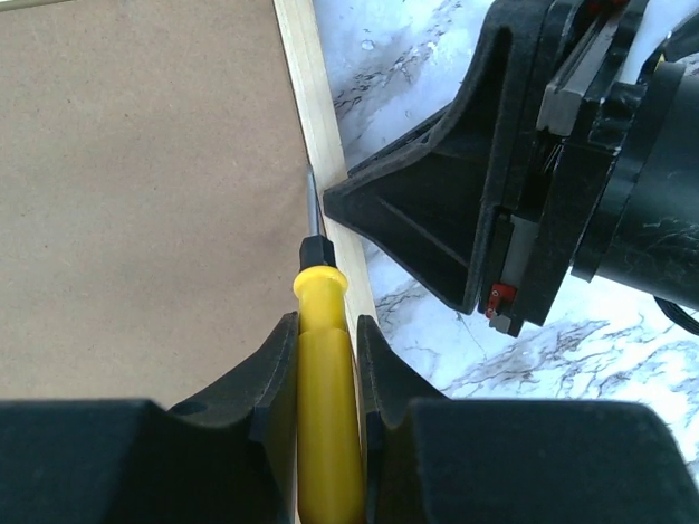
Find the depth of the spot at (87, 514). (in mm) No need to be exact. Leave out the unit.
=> 29
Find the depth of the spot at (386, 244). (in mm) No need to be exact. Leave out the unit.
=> 178
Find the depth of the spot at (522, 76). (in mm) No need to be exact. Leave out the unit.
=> 93
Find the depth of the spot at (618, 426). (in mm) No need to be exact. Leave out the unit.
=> 34
